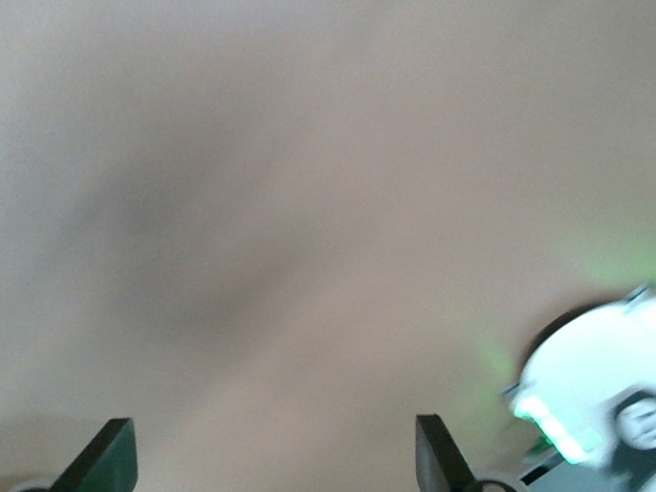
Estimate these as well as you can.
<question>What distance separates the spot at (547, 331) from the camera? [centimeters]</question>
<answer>49.9</answer>
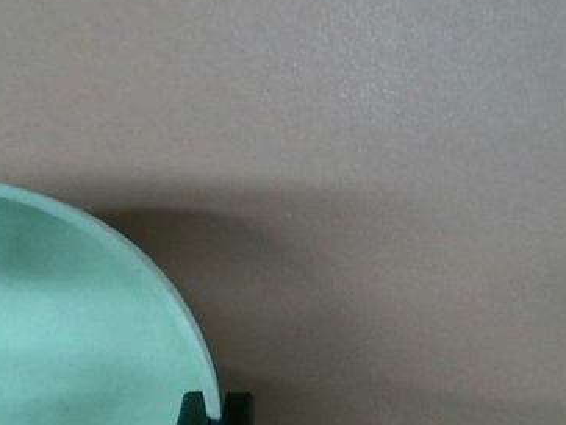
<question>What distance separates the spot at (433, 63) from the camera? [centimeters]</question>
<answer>18.3</answer>
